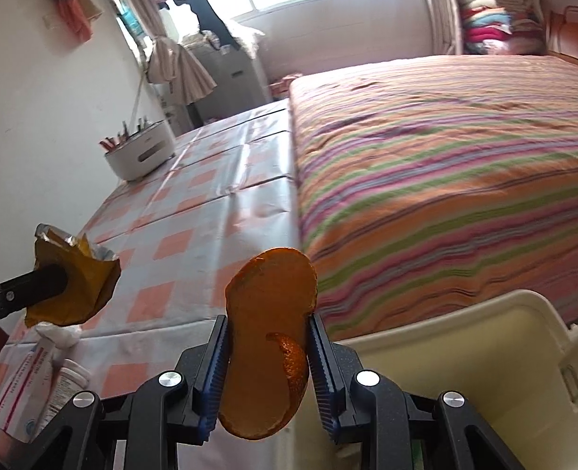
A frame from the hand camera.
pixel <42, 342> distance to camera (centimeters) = 21.8
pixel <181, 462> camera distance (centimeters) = 14.4
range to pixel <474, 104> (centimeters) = 48.4
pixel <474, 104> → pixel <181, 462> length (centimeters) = 73.1
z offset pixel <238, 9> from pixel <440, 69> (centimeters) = 115.0
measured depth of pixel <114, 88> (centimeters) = 111.4
